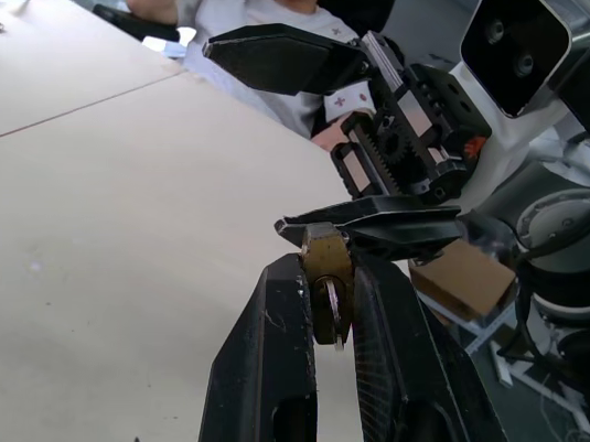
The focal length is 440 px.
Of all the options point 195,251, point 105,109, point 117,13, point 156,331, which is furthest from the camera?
point 117,13

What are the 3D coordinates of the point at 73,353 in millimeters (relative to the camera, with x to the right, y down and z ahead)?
(-108, 64, 205)

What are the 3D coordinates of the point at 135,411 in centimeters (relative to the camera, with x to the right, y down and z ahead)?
(-7.5, 9.0, 19.8)

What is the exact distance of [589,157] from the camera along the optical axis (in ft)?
0.769

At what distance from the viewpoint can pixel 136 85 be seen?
19.38 inches

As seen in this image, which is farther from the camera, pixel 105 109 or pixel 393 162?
pixel 105 109

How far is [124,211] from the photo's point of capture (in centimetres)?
30.7

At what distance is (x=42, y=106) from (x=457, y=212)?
35.0 centimetres

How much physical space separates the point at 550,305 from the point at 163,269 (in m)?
0.255

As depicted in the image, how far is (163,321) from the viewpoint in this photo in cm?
24.9

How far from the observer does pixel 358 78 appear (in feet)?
0.636

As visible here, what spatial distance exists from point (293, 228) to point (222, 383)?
6.2 cm

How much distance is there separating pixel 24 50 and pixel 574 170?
478 mm

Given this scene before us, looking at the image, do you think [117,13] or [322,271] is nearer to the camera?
[322,271]

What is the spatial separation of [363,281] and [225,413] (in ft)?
0.120

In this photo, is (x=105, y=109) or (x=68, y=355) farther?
(x=105, y=109)

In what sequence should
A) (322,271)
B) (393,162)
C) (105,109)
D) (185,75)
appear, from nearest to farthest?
(322,271) → (393,162) → (105,109) → (185,75)

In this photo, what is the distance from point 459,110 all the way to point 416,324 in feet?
0.384

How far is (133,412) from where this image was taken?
7.78 inches

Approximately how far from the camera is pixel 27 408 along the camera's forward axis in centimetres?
17.5

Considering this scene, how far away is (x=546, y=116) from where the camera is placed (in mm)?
163

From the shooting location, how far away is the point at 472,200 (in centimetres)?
18.6

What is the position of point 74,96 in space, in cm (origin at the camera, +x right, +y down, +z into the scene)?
(-20.6, -11.7, 40.1)
